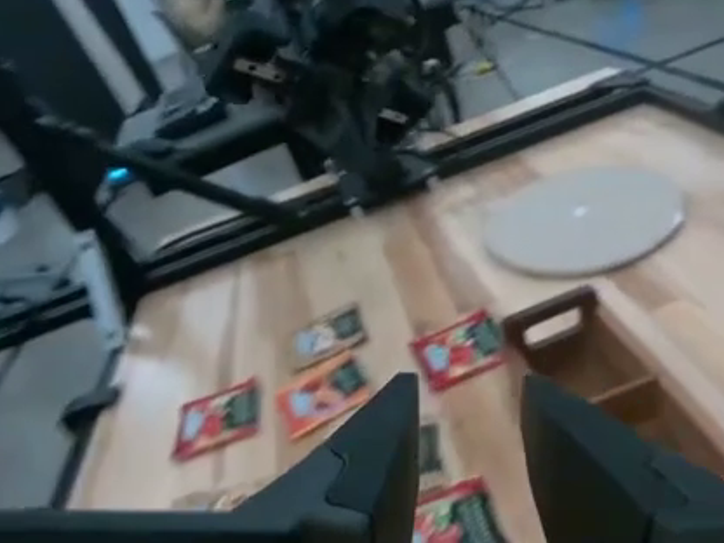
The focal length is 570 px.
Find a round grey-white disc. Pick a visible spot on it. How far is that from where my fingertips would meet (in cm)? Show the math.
Where the fingertips would meet: pixel (471, 392), depth ≈ 10.9 cm
Round grey-white disc: pixel (594, 216), depth ≈ 55.9 cm
Ahead = object depth − fingertip depth = 55.9 − 10.9 = 45.0 cm
Right of the fingertips ≈ 16.5 cm
Down from the fingertips ≈ -9.7 cm
Straight-line distance = √(ahead² + right² + down²) = √(45.0² + 16.5² + (-9.7)²) = 48.9 cm
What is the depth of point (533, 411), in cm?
9.6
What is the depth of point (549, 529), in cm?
9.0
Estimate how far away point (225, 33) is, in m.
0.36
